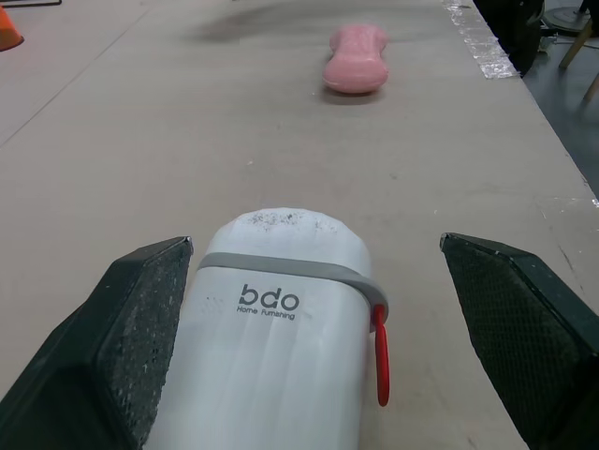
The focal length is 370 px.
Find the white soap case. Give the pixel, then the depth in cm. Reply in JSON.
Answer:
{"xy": [272, 347], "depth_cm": 10.5}

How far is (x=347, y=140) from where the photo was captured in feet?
0.79

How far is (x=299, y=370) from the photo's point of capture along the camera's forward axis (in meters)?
0.10

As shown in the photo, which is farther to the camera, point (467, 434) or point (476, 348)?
point (467, 434)

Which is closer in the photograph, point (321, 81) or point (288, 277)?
point (288, 277)

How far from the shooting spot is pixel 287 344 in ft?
0.35

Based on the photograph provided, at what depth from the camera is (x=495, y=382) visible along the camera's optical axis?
0.08m

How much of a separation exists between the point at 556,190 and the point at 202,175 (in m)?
0.20

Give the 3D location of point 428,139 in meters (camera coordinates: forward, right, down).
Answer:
(0.236, 0.082, -0.055)

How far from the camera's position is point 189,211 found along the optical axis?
0.669ft

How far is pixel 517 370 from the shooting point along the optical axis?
0.07 m

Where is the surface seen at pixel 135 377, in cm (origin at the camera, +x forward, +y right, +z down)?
(6.5, -2.9, 2.7)

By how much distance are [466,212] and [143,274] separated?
0.17 metres

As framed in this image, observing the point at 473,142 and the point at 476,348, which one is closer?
the point at 476,348

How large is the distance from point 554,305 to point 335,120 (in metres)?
0.21

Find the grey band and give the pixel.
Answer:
(280, 268)

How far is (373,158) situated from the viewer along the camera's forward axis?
0.741 ft

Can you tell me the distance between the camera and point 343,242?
13.6cm

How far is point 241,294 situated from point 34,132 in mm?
255
